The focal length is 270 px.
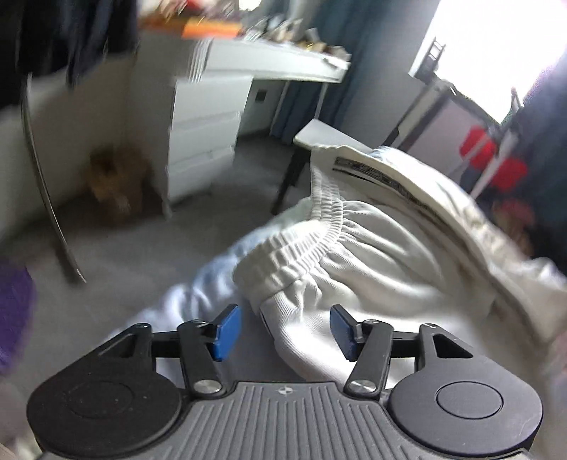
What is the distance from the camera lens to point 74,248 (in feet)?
2.872

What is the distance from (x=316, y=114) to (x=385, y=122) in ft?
1.597

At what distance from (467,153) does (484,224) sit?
29.25 inches

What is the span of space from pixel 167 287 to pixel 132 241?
28.3 cm

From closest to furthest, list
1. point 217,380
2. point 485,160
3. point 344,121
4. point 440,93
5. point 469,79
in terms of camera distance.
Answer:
point 217,380
point 440,93
point 485,160
point 469,79
point 344,121

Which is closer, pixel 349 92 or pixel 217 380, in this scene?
pixel 217 380

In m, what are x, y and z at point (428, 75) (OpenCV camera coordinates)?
(0.975, -1.130, 1.308)

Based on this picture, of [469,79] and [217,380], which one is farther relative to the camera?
[469,79]

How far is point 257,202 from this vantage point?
1382 mm

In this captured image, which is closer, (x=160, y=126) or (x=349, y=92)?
(x=160, y=126)

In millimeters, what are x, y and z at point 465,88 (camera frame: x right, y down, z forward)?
(1194, -1016, 1194)

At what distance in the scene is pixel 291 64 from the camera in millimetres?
1039

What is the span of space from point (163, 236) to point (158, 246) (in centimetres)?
6.1

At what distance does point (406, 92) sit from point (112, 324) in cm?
205.6

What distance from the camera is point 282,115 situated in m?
1.838

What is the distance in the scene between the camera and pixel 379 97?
154.0 cm

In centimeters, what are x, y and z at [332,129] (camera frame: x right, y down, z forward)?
(25.2, -59.7, 128.3)

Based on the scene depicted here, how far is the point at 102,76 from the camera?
2.409 feet

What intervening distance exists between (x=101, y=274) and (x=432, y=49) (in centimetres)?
226.4

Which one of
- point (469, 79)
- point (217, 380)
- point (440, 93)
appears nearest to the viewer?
point (217, 380)

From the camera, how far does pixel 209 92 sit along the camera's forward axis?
82.0cm

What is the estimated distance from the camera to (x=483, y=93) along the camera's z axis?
112.0cm

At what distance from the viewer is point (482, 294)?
1.110ft
